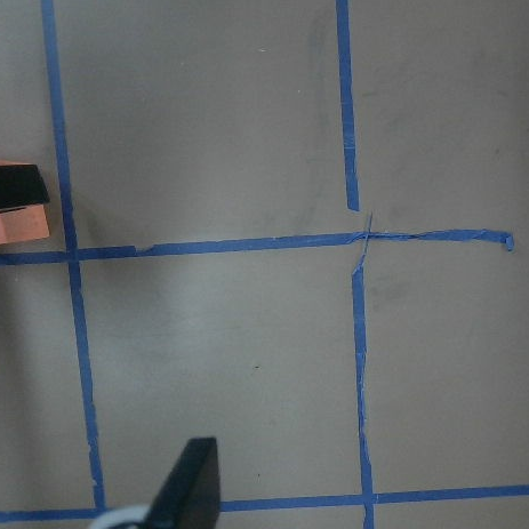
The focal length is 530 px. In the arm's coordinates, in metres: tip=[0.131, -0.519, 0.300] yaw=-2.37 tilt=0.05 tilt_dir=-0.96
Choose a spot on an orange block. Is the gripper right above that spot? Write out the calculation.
Orange block: pixel (23, 225)
Going straight down, the gripper lands at: (351, 305)
Offset right in the picture ≈ -0.258 m
Offset up in the picture ≈ 0.076 m
Picture right, in the arm's axes = (cos(yaw), sin(yaw)) = (cos(-2.37), sin(-2.37)) = (-0.717, -0.697)
Picture up, in the arm's axes = (-sin(yaw), cos(yaw)) = (0.697, -0.717)
Move = offset right × picture right + offset up × picture up = -0.258 × (-0.717, -0.697) + 0.076 × (0.697, -0.717) = (0.238, 0.125) m
Target = tip + move = (0.131, -0.519) + (0.238, 0.125) = (0.369, -0.394) m
Distance to move = √(0.238² + 0.125²) = 0.269 m
Lined up (within 0.02 m)? 0.269 ≥ 0.02, so no
